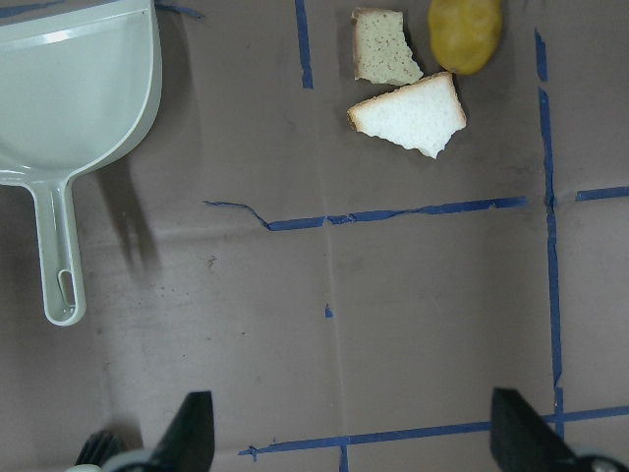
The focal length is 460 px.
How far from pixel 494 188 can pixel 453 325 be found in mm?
150

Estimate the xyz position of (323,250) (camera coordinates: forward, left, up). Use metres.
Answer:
(0.476, -0.008, -0.015)

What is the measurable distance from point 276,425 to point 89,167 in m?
0.32

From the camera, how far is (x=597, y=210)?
1.559 ft

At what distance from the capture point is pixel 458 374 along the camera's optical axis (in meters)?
0.49

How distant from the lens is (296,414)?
492 mm

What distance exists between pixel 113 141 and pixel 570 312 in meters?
0.51

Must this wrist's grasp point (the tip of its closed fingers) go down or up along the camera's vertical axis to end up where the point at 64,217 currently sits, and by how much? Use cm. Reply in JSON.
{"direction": "up", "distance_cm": 7.3}

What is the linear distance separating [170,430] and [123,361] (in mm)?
409

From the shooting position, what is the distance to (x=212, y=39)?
454 millimetres

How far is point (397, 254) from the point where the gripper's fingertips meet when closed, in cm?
32.8

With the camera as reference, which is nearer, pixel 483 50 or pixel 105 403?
pixel 483 50

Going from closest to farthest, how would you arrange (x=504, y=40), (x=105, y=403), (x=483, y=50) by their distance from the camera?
1. (x=483, y=50)
2. (x=504, y=40)
3. (x=105, y=403)

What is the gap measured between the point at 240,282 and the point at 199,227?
0.07m

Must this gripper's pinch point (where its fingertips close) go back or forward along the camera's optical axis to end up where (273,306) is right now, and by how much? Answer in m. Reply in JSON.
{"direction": "forward", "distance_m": 0.320}

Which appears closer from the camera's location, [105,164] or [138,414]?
[105,164]

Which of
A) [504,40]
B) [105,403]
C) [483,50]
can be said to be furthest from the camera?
[105,403]

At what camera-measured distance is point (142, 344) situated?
1.583 feet

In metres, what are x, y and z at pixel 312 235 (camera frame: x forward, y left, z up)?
(0.474, 0.005, 0.001)

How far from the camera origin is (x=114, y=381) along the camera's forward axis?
1.594 ft

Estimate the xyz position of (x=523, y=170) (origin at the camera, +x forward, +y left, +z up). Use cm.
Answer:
(47.1, -21.3, 6.7)

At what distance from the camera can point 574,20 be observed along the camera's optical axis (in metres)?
0.46

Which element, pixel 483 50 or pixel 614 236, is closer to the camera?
pixel 483 50

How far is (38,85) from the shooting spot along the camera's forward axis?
0.45 metres

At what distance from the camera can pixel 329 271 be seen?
478 mm

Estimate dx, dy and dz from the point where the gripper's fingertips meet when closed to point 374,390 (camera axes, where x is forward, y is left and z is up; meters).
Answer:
(0.330, -0.051, -0.108)

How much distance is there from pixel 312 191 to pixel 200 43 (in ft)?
0.60
